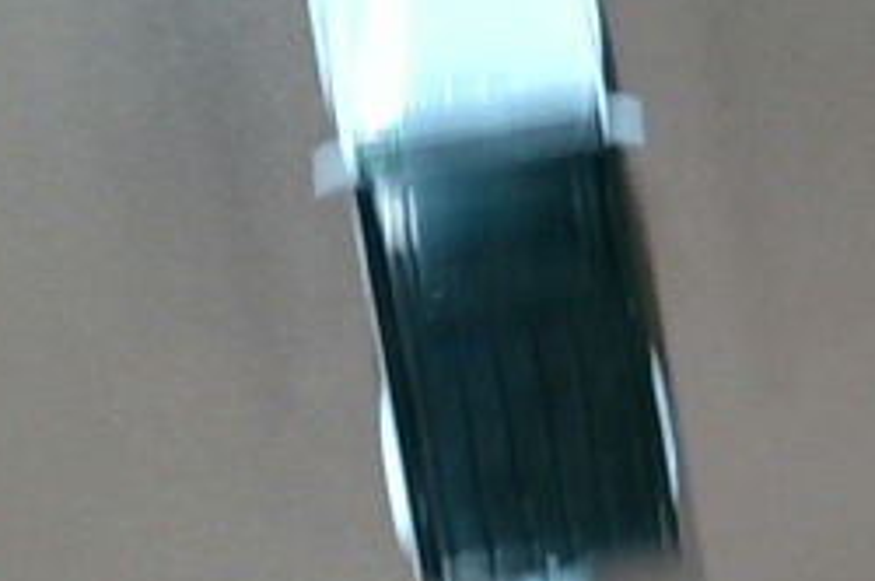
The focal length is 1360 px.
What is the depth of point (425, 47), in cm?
22.3
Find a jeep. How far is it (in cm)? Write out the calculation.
Location: (502, 309)
Edges: (365, 275), (640, 246)
Apparent size = sqrt((640 - 365)**2 + (275 - 246)**2) = 277 px
Actual size ~ 4.7 cm
Depth = focal length * actual size / apparent size = 1360 * 4.7 / 277 = 23.1 cm
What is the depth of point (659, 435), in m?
0.234
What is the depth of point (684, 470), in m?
0.268
